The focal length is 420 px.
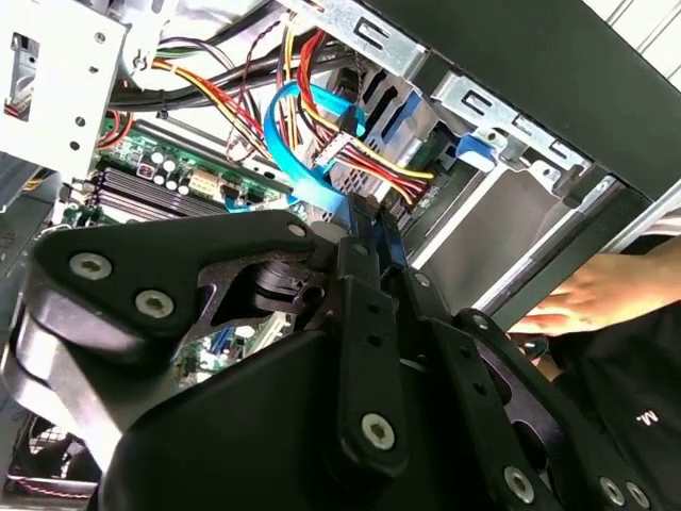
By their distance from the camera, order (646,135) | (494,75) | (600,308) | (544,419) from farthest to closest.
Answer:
(600,308)
(646,135)
(494,75)
(544,419)

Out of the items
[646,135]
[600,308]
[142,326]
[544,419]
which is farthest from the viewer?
[600,308]

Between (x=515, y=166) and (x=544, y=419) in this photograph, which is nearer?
(x=544, y=419)

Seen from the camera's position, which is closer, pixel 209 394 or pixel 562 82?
pixel 209 394

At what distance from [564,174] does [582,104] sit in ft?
0.133

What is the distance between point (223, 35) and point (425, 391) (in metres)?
0.273

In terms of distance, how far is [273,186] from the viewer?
343 millimetres

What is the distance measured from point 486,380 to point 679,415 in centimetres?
66.9

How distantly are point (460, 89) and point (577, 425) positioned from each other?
0.114 m

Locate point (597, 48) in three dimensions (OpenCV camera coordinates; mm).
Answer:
(89, -71, 144)

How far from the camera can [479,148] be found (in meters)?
0.178

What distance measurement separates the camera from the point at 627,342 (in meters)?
0.656

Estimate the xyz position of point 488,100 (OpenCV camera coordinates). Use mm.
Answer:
(55, -57, 155)

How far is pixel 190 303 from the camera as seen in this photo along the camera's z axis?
7.4 cm

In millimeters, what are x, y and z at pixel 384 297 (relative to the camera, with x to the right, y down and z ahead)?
(11, 10, 99)

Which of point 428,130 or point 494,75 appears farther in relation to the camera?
point 428,130

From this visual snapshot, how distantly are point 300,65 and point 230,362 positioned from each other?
369 millimetres

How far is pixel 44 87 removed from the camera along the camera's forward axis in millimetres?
137

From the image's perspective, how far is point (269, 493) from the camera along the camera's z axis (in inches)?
2.24

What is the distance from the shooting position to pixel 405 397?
8.4 cm

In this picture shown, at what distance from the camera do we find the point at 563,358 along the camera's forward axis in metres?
0.755

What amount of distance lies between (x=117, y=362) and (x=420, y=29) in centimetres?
12.6

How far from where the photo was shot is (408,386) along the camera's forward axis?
8.7 centimetres
